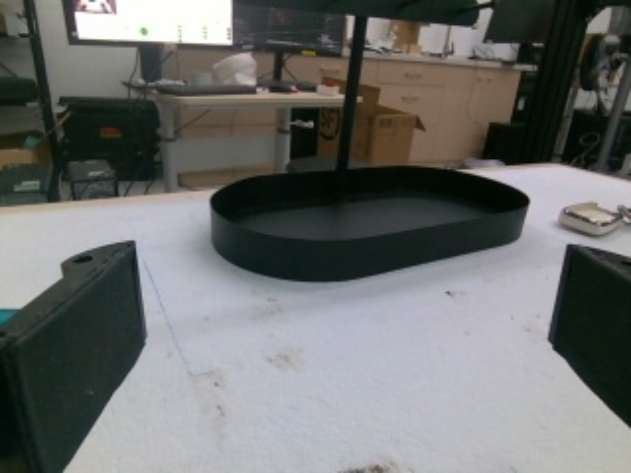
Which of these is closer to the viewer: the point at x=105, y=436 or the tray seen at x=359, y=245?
the point at x=105, y=436
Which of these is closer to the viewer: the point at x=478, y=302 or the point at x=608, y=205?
the point at x=478, y=302
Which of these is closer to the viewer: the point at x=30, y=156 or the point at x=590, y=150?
the point at x=30, y=156
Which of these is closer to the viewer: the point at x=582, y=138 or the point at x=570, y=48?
the point at x=570, y=48
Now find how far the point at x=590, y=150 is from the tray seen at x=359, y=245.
about 388 centimeters
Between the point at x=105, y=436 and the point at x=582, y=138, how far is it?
about 404 centimeters
